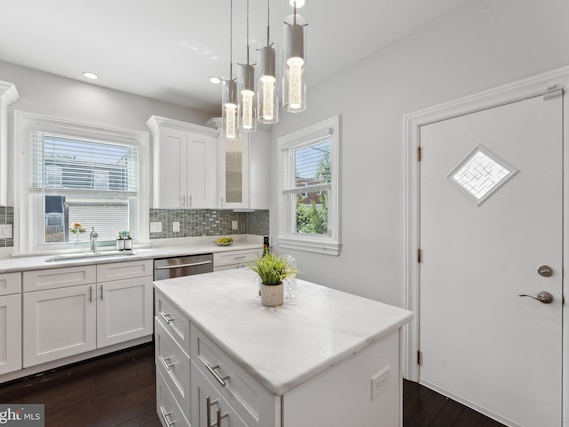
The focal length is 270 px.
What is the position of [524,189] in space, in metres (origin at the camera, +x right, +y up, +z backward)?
(1.44, 0.14, -1.57)

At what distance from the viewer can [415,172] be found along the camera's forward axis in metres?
2.10

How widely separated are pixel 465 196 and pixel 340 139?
4.18 ft

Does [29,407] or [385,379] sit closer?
[385,379]

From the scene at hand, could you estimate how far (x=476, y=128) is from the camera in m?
1.78

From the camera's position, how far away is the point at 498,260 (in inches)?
66.4

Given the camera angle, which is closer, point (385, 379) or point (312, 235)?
point (385, 379)

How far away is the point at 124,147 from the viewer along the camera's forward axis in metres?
3.33

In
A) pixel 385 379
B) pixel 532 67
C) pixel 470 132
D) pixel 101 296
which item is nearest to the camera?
pixel 385 379

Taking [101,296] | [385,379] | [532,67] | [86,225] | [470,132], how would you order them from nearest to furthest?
[385,379] < [532,67] < [470,132] < [101,296] < [86,225]

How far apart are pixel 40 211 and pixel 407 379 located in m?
3.77

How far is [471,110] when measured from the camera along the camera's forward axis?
5.87 ft

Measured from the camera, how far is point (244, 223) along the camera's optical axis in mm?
4341

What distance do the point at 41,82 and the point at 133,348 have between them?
9.31 feet

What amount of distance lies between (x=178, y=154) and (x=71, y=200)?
3.94ft

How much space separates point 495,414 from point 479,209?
4.34 ft

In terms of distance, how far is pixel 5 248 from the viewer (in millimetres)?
2654

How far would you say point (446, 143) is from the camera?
6.35 feet

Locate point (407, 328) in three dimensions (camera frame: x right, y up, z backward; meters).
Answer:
(1.00, -0.93, -2.16)

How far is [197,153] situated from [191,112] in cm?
74

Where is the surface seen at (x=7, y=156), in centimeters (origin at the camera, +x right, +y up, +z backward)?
(-259, 53, -266)

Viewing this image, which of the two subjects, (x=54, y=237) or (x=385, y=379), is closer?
(x=385, y=379)

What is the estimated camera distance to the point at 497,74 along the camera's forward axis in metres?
1.67
